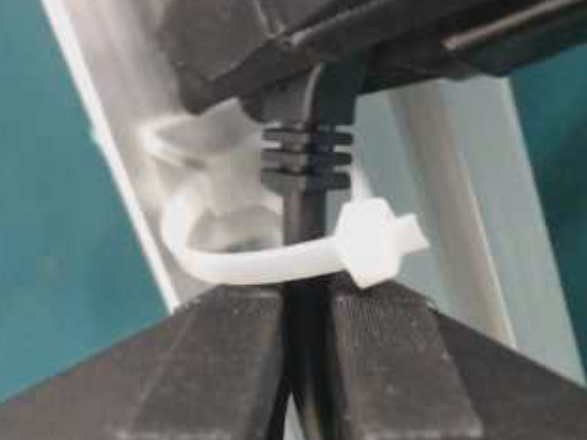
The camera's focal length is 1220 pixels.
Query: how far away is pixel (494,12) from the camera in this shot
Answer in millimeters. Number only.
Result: 114
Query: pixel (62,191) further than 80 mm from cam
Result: Yes
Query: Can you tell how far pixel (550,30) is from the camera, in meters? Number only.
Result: 0.116
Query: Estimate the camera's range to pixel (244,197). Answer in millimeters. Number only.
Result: 166
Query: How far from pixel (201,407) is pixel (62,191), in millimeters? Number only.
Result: 108
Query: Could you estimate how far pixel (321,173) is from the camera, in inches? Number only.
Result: 5.2
